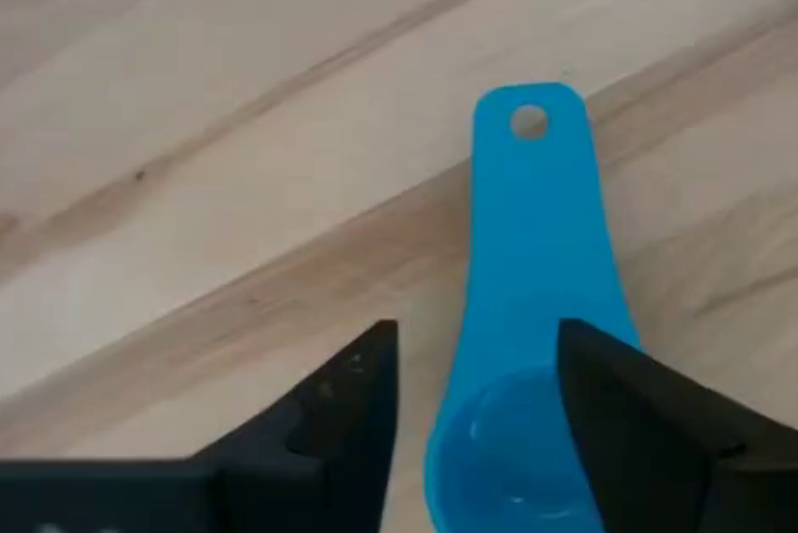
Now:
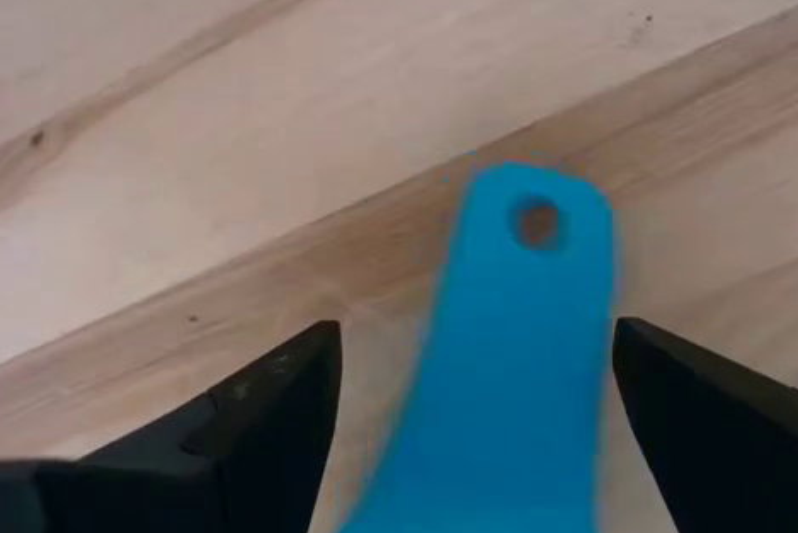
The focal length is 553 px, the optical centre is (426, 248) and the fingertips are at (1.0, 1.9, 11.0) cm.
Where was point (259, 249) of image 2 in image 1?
[304, 245]
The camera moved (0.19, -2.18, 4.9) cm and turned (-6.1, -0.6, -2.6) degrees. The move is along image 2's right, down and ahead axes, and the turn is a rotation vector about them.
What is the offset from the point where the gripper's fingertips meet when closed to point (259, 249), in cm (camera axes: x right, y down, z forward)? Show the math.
Same point in image 1: (304, 245)
Lens distortion: small
With the camera's turn undone = (304, 245) rotated by (6.1, 0.6, 2.6) degrees = (311, 181)
Parallax in y = 181 - 249 = -68 px
Pixels from centre = 181 - 248 = -67 px
Depth = (focal length * move down - pixels from centre * move ahead) / parallax = (553 * (-2.18) - (-67) * 4.9) / (-68) = (-1205.54 - (-328.3)) / (-68) = -877.24 / (-68) = 12.9 cm
Right of the camera = (x - centre x) * depth / focal length = (259 - 426) * 12.9 / 553 = -3.9 cm
Down from the camera = (y - centre y) * depth / focal length = (249 - 248) * 12.9 / 553 = 0.0 cm
From the fingertips = (right, down, depth) - fingertips = (-3.9, 0.0, 12.9) - (1.0, 1.9, 11.0) = (-4.9, -1.9, 1.9) cm
Between the fingers? no
